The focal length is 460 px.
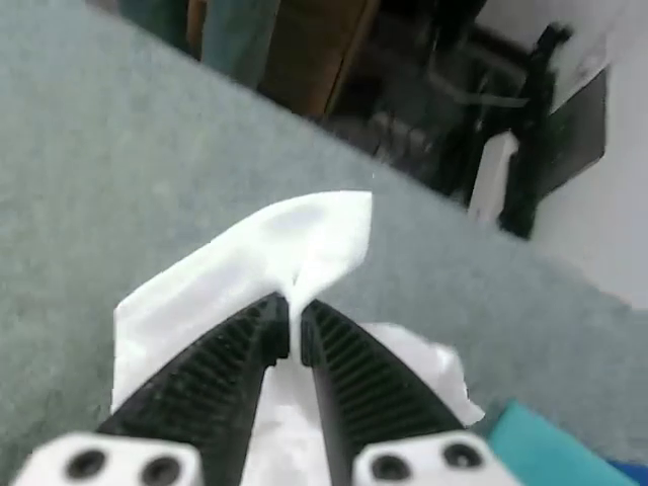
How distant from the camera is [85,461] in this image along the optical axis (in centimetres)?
7.4

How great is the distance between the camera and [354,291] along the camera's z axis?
340mm

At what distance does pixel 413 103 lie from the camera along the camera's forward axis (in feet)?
4.582

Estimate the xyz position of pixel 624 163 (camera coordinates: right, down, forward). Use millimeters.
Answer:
(561, -134, 846)

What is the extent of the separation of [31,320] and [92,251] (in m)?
0.055

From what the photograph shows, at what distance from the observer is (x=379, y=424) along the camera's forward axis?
88 millimetres

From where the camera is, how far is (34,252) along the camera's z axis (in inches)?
11.85

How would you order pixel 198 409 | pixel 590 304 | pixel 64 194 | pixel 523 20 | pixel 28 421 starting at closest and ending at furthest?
pixel 198 409, pixel 28 421, pixel 64 194, pixel 590 304, pixel 523 20

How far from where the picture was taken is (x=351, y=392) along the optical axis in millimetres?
96

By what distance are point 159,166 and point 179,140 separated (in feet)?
0.091

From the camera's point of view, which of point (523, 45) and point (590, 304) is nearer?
point (590, 304)

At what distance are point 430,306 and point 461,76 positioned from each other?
131.9cm

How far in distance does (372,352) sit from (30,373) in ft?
0.830

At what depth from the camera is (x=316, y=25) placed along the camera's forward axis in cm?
108.3

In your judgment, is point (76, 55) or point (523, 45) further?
point (523, 45)

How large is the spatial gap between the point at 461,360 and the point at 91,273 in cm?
26.4

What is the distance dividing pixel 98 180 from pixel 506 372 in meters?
0.327

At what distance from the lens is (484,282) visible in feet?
1.201

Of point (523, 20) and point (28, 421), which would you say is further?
point (523, 20)

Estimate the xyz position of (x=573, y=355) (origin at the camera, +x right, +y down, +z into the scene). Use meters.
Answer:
(0.198, 0.093, 0.359)

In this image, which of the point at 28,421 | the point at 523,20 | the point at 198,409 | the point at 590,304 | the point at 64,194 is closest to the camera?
the point at 198,409

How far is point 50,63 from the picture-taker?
1.167 ft

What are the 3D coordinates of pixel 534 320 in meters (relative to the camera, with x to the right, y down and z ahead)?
(0.170, 0.066, 0.363)
